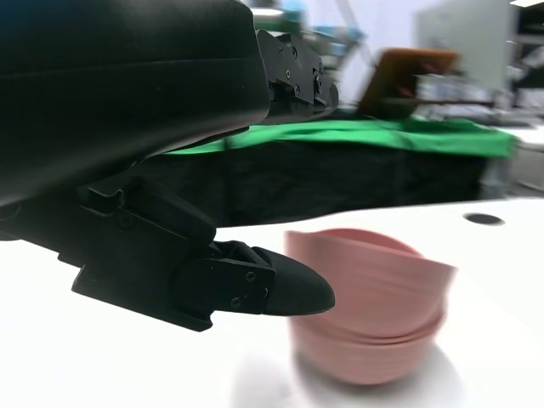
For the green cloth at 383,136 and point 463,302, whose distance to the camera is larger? the green cloth at 383,136
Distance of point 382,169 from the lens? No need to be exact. approximately 36 inches
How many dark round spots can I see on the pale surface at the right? There is one dark round spot.
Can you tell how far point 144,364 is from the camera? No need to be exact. approximately 10 inches
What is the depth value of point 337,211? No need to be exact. approximately 37 inches
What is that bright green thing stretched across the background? It looks like a green cloth or sheet.
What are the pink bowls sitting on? The pink bowls are sitting on a white surface.
